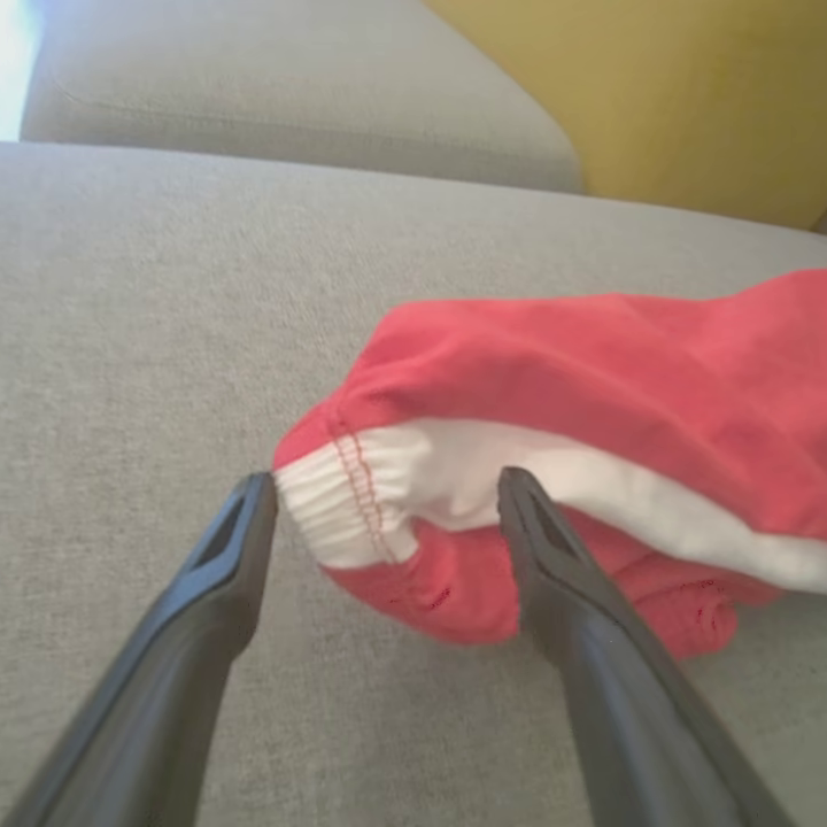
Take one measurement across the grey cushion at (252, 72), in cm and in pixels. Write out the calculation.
True size ≈ 53.0 cm
Edges: (40, 52), (532, 99)
Apparent size = √((532 − 40)² + (99 − 52)²) = 494 px
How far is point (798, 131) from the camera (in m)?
0.579
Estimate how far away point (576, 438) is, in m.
0.120
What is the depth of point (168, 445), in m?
0.174
